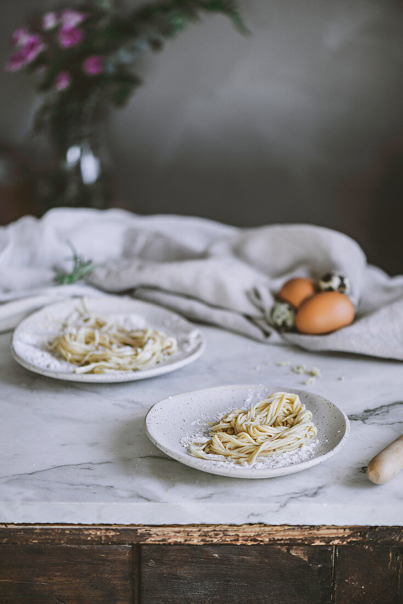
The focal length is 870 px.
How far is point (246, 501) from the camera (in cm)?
60.6
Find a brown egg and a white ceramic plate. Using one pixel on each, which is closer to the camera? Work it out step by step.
Brown egg: at (324, 313), depth ~ 83.4 cm
White ceramic plate: at (223, 398), depth ~ 69.8 cm
Comparison: 69.8 < 83.4
Answer: white ceramic plate
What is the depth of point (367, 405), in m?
0.722
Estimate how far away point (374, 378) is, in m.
0.775
